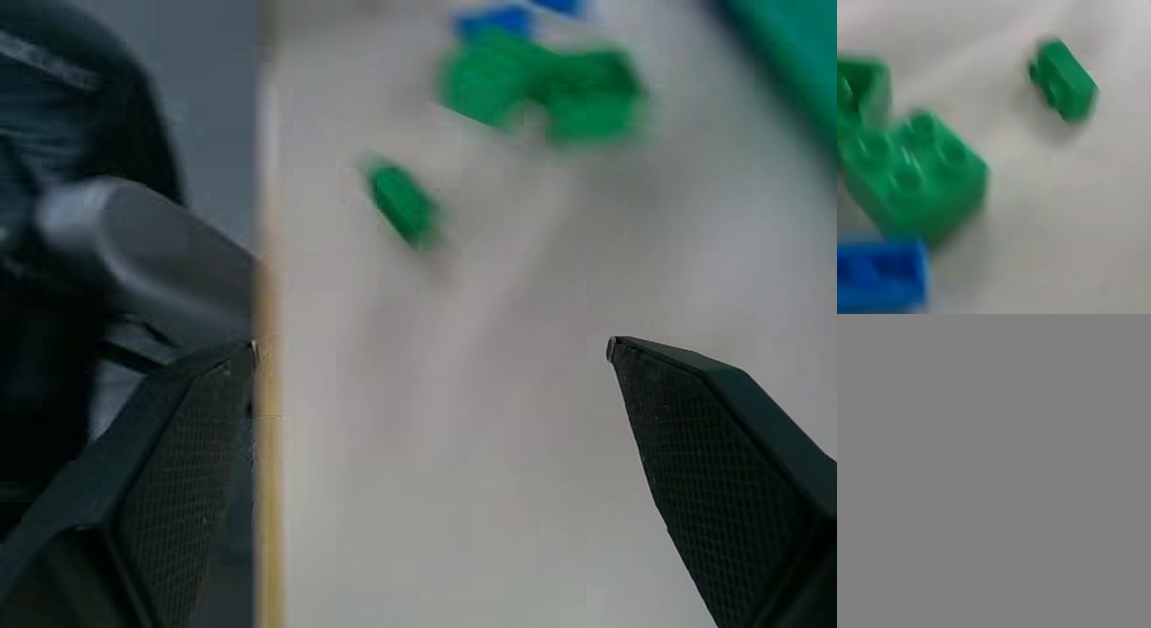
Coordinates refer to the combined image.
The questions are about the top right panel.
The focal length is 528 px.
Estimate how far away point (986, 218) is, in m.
0.156
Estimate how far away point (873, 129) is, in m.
0.161
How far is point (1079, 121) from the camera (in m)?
0.185
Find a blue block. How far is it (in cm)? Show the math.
Pixel: (868, 276)
Opposite edges: (865, 240), (869, 313)
Span in pixels = √((869 − 865)² + (313 − 240)²) = 73 px
Physical span ≈ 1.9 cm
Distance = focal length × physical span ÷ span in pixels = 528 × 1.9 ÷ 73 = 13.7 cm
